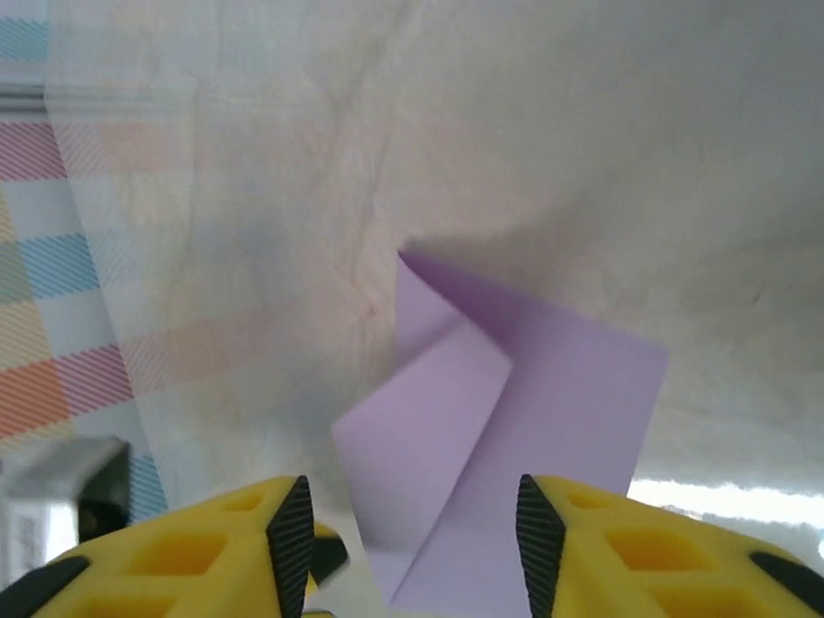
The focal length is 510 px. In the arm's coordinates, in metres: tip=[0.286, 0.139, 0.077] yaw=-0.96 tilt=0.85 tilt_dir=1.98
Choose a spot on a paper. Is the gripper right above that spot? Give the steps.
Paper: at (470, 424)
Spot straight below the gripper: (604, 386)
Gap right in the image: about -0.046 m
Gap up in the image: about -0.031 m
Image right, in the arm's axes = (cos(yaw), sin(yaw)) = (cos(-0.96), sin(-0.96)) = (0.574, -0.819)
Image up, in the arm's axes = (-sin(yaw), cos(yaw)) = (0.819, 0.574)
Move = gap right * image right + gap up * image up = -0.046 * (0.574, -0.819) + (-0.031) * (0.819, 0.574) = (-0.052, 0.020) m
Goal = tip + move = (0.286, 0.139) + (-0.052, 0.020) = (0.234, 0.159) m
Length of the move = sqrt((-0.052)^2 + 0.020^2) = 0.056 m
Lined up (within 0.02 m)? 0.056 >= 0.02, so no
